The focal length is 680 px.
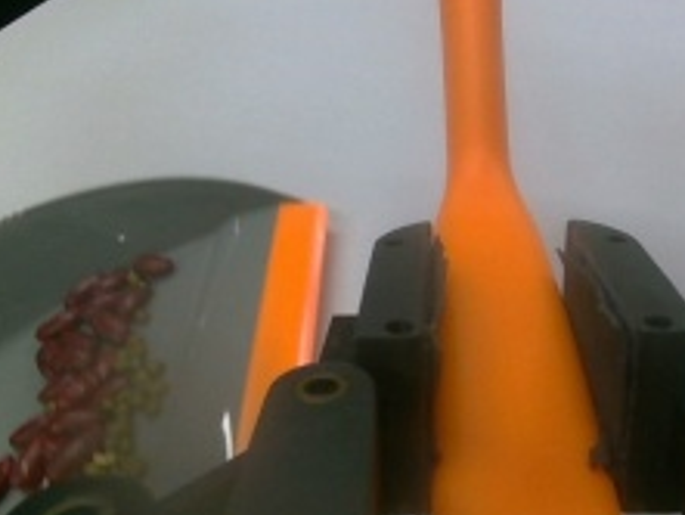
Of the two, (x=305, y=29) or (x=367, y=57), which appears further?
(x=305, y=29)

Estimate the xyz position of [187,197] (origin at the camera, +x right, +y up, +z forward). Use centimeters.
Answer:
(-6.2, 2.5, 28.9)

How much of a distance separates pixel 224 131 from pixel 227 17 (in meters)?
0.125

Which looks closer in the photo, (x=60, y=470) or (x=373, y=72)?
(x=60, y=470)

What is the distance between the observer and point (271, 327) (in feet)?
0.712

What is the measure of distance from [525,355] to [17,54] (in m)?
0.468

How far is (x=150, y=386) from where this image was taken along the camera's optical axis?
0.224 meters

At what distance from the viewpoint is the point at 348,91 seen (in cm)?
31.4

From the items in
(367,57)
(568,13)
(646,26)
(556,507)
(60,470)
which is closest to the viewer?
(556,507)

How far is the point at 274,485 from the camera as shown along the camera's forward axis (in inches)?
2.32

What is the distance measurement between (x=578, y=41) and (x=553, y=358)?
240 mm

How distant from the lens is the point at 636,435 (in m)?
0.073

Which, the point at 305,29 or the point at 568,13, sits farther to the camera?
the point at 305,29

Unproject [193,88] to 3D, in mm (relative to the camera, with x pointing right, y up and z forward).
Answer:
(-75, 88, 361)

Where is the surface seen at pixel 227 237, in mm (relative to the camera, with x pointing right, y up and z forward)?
(-42, 8, 264)

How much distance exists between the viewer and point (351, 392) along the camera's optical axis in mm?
71

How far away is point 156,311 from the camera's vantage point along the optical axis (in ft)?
0.812

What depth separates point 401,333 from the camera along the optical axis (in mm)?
81

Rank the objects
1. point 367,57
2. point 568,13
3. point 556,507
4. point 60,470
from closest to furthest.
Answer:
point 556,507
point 60,470
point 568,13
point 367,57

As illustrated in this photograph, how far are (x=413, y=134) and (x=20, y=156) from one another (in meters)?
0.209

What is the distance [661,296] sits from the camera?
7.8 cm

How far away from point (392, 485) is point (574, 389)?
0.084ft

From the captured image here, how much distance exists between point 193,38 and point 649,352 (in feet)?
1.247
